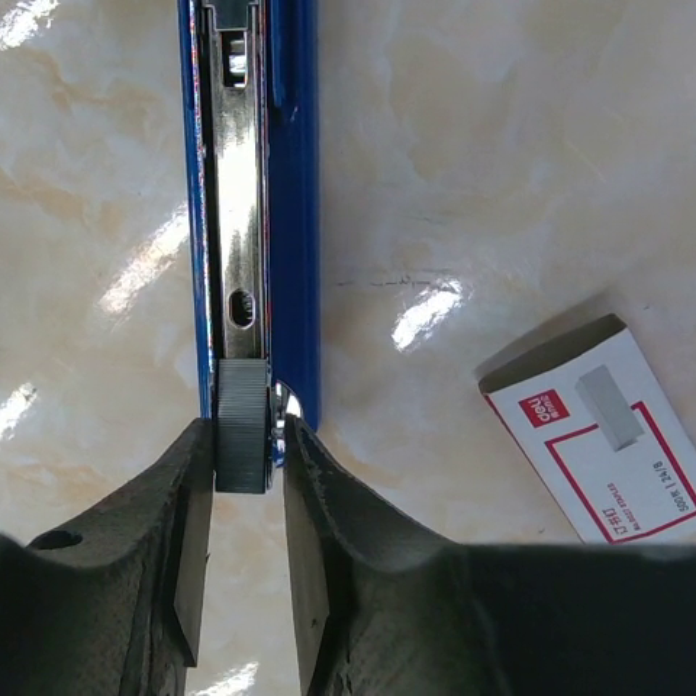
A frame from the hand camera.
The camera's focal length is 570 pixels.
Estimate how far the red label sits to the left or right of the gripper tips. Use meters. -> right by 0.081 m
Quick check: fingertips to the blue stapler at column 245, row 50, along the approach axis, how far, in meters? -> 0.042 m
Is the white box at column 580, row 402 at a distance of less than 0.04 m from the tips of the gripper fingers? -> no
